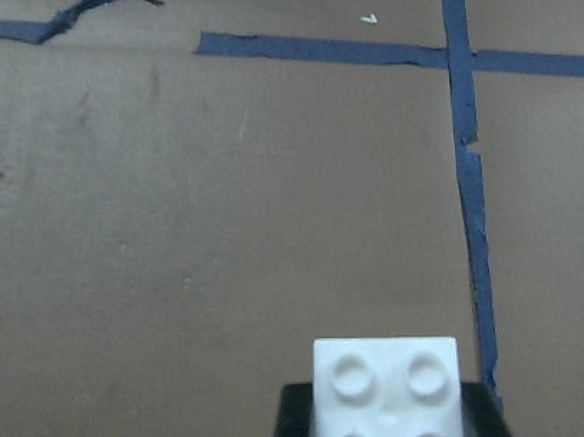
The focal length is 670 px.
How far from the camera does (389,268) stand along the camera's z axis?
9.33 inches

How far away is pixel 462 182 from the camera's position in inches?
9.78

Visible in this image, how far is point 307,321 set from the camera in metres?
0.230

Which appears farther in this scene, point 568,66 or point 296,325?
point 568,66

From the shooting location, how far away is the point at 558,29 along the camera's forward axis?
27.2 centimetres

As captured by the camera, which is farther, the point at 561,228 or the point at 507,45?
the point at 507,45

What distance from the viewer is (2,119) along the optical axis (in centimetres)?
24.6

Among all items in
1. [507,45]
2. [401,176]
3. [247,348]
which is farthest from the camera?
[507,45]

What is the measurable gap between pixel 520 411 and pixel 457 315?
0.038 m

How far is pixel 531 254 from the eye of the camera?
0.241 metres

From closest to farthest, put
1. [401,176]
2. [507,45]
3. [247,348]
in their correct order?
[247,348] → [401,176] → [507,45]

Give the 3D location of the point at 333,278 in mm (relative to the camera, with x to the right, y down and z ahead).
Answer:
(15, 21, 235)

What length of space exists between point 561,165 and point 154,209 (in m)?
0.155

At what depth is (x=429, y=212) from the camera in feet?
0.801

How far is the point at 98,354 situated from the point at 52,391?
1.7cm

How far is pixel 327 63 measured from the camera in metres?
0.261

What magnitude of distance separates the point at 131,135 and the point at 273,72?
5.9 centimetres

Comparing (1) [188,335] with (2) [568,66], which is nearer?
(1) [188,335]

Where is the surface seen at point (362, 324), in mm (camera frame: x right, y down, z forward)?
(24, 36, 230)

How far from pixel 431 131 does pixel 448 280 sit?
0.192 feet

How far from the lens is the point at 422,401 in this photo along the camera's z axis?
0.474 feet

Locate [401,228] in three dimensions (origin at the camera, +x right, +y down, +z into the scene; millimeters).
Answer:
(40, 4, 242)
